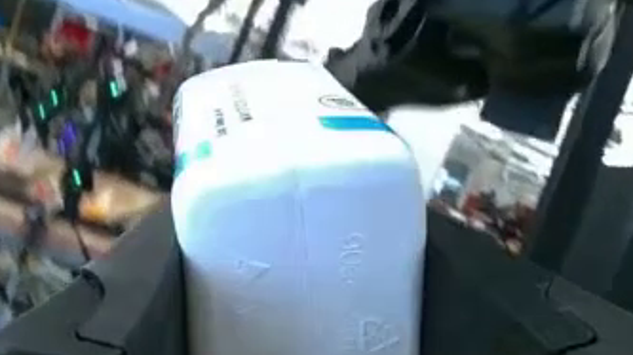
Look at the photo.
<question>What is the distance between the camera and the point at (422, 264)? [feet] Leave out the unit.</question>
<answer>0.3</answer>
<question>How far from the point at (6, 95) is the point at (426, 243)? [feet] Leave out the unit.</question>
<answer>16.8</answer>
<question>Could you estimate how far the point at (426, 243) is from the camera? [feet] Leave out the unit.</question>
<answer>0.3</answer>
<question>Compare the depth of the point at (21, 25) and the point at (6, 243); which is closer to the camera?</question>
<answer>point at (6, 243)</answer>
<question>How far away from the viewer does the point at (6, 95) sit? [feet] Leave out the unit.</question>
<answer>14.9</answer>
